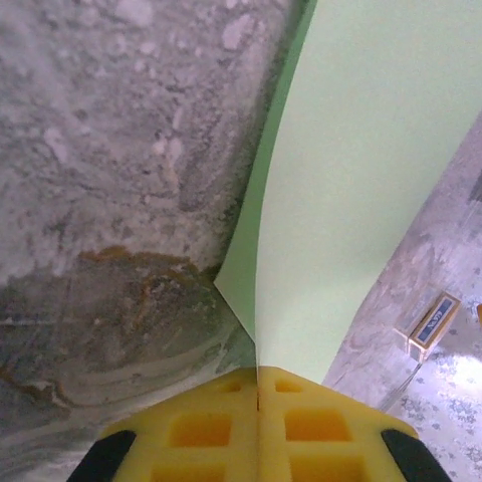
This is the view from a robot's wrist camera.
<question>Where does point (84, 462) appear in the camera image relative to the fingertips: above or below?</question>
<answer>below</answer>
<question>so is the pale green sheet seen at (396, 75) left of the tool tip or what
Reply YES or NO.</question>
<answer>NO</answer>
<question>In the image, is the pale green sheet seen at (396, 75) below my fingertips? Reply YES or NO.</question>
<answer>NO</answer>
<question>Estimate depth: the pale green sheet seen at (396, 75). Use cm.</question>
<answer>9.1 centimetres</answer>
